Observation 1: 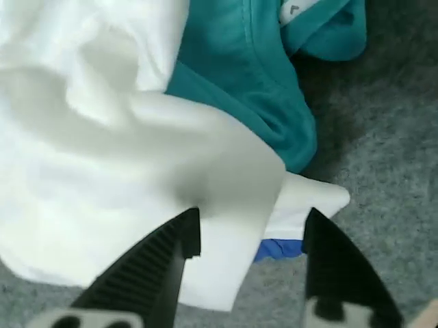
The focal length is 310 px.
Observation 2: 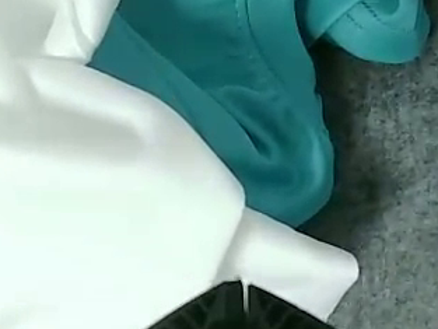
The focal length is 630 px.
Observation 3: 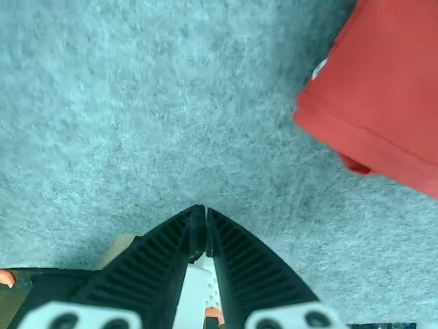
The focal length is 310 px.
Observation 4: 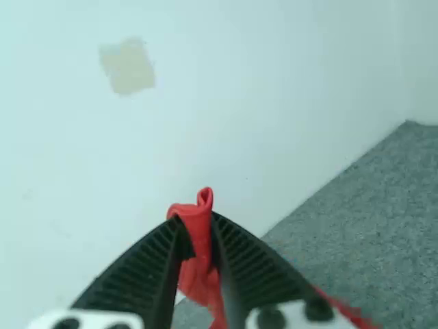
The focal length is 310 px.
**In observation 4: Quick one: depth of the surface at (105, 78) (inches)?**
15.1 inches

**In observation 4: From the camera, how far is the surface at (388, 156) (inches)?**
25.6 inches

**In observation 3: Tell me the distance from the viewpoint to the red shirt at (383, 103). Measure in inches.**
5.5 inches

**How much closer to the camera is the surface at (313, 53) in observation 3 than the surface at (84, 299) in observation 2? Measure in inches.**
1.1 inches

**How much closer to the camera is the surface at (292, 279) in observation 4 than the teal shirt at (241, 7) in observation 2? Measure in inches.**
4.9 inches

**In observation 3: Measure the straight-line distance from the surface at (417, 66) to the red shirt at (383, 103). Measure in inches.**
0.8 inches

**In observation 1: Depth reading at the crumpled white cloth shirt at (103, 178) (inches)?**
4.4 inches

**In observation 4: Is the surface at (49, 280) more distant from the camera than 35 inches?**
no

